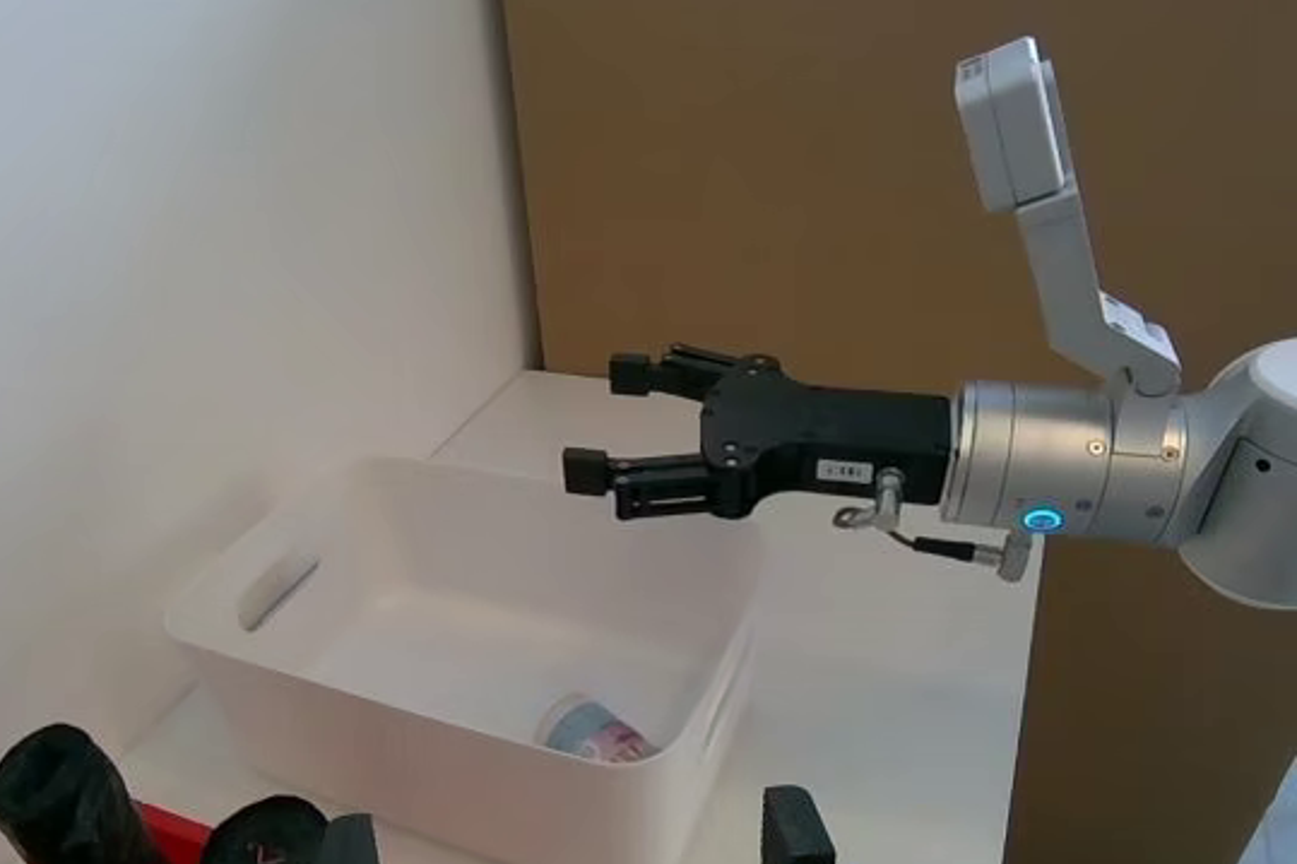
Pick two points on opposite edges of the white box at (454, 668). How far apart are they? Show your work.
Actual size ≈ 21.8 cm
Endpoints: (420, 830), (496, 475)
Apparent size = √((496 − 420)² + (830 − 475)²) = 363 px
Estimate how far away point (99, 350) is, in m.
0.532
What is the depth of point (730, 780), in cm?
52.1
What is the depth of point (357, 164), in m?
0.702
